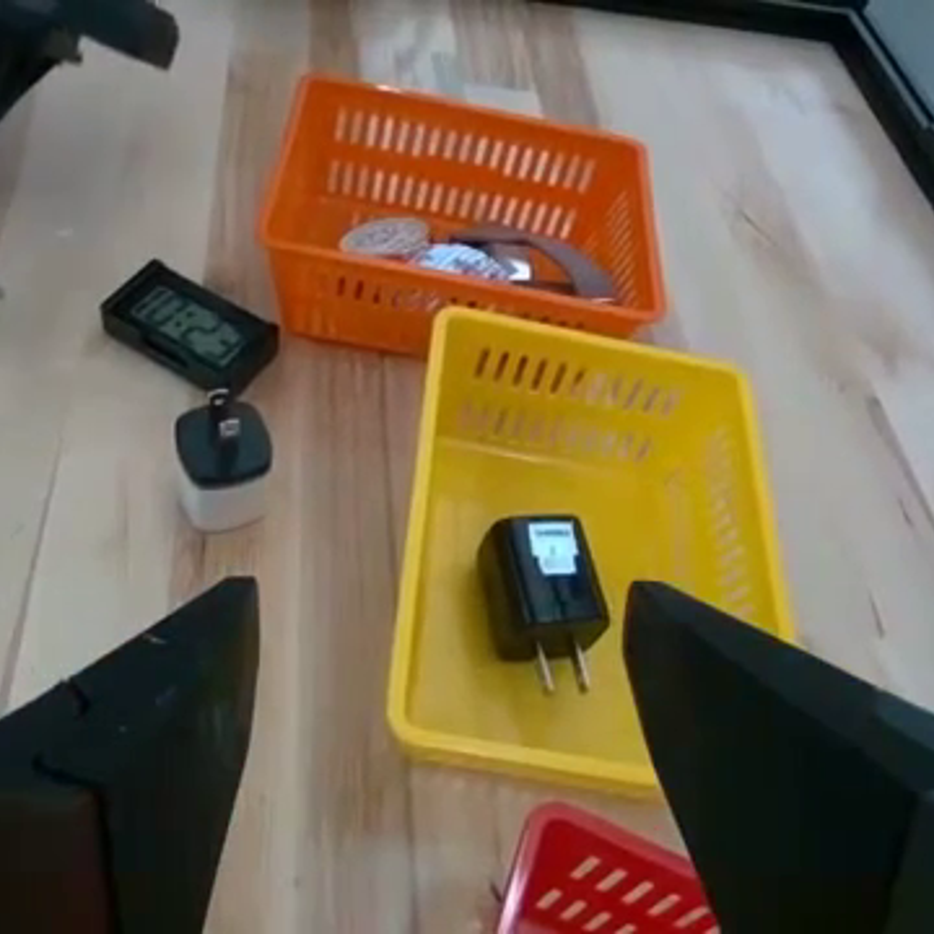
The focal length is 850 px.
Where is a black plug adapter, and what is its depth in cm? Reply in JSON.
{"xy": [543, 585], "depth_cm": 26.2}
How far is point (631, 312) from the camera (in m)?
0.305
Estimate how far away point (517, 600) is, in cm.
26.2
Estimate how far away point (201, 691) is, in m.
0.080
